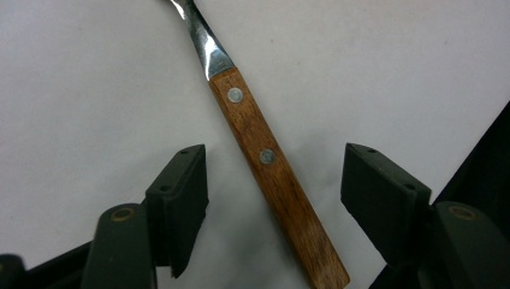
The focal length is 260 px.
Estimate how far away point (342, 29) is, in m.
0.12
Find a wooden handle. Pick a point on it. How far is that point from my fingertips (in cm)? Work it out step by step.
Where the fingertips would meet: pixel (277, 162), depth ≈ 11.4 cm
Wooden handle: pixel (271, 181), depth ≈ 10.5 cm
Forward = object depth - fingertip depth = 10.5 - 11.4 = -0.9 cm
Right of the fingertips ≈ -0.3 cm
Down from the fingertips ≈ 0.7 cm
Distance = sqrt(forward^2 + right^2 + down^2) = sqrt((-0.9)^2 + (-0.3)^2 + 0.7^2) = 1.2 cm
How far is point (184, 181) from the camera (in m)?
0.07
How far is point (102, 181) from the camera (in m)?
0.11
